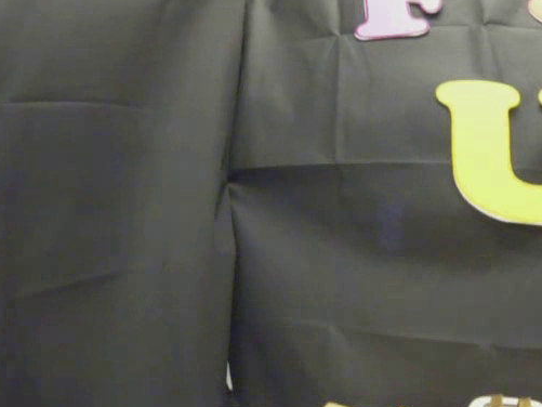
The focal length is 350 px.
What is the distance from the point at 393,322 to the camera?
0.667 meters

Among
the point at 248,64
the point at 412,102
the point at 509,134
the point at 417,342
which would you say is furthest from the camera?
the point at 248,64

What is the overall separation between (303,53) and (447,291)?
0.791 m

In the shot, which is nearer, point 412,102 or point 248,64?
point 412,102

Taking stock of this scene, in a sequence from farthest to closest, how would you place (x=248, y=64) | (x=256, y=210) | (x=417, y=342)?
(x=248, y=64)
(x=256, y=210)
(x=417, y=342)

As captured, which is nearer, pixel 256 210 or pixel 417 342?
pixel 417 342

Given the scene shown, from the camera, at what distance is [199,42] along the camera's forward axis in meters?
0.903

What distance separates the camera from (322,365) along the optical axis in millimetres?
751

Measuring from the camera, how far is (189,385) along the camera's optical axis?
0.792 meters

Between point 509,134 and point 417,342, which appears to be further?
point 417,342

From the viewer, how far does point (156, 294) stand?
769mm

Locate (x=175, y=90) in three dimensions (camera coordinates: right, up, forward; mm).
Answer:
(-249, 344, 845)

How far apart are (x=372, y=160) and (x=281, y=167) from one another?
0.241 m

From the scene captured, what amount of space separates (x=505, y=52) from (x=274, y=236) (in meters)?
0.765

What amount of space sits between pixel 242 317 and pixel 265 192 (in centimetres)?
39.2

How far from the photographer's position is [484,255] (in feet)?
1.892

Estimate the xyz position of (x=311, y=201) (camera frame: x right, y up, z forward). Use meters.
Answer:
(0.094, 0.005, 0.820)

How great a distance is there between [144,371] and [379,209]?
2.307ft

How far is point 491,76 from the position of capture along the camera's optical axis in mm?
594

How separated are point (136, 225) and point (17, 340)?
39.4cm

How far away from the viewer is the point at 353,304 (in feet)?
2.381

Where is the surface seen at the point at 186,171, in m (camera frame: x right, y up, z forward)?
(-0.214, 0.097, 0.865)

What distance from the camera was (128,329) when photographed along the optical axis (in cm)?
70.0
